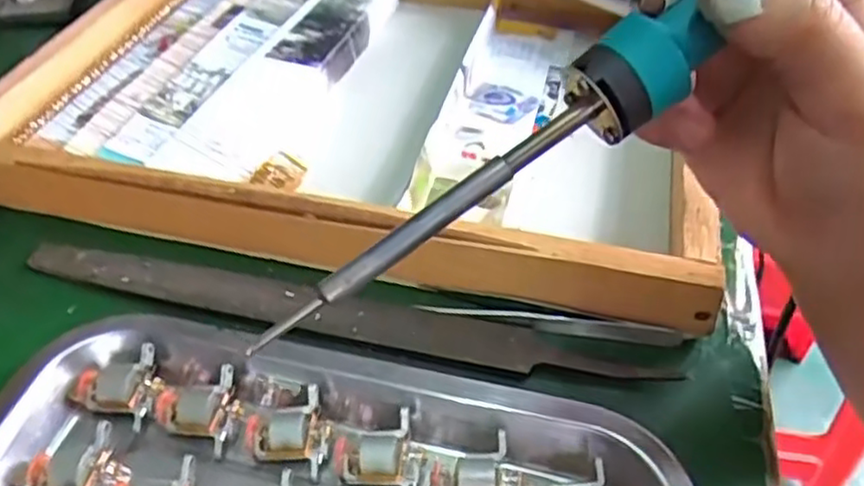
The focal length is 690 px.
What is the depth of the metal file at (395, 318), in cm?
31.6
